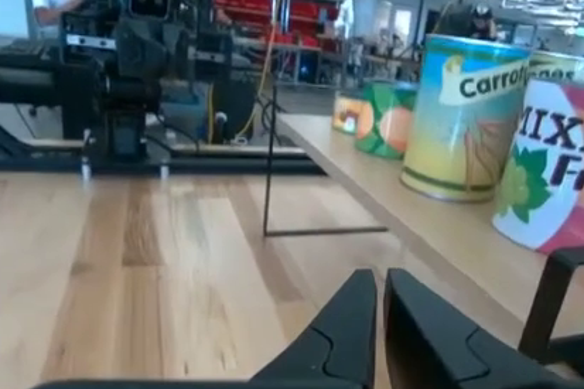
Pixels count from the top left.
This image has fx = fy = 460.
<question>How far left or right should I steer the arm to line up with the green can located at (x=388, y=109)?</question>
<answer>0.031 m right</answer>
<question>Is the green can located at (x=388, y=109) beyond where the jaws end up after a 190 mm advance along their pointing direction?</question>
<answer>Yes</answer>
